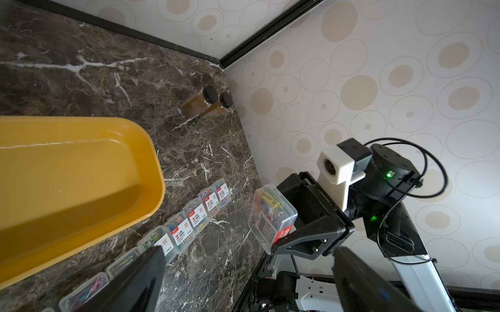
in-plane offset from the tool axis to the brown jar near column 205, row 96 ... Left 105 mm, up 13 mm
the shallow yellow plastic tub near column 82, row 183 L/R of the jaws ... Left
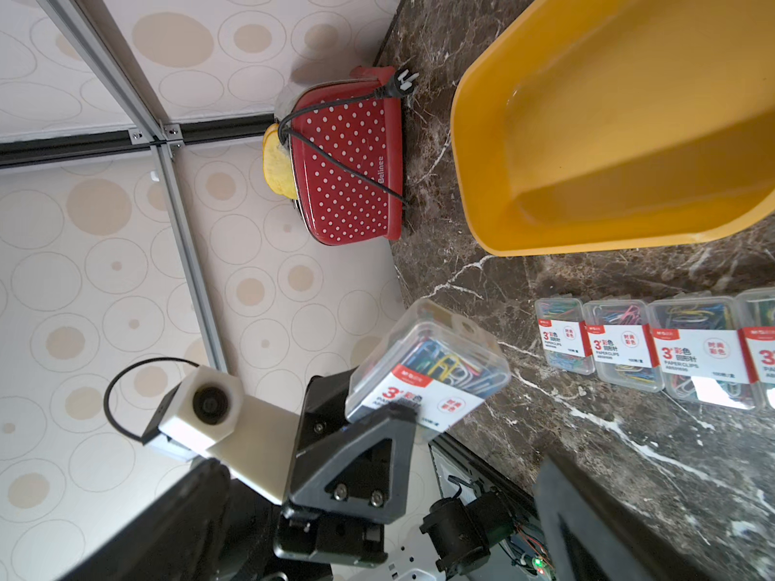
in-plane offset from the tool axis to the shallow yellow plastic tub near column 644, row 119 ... Right 186 mm, up 85 mm
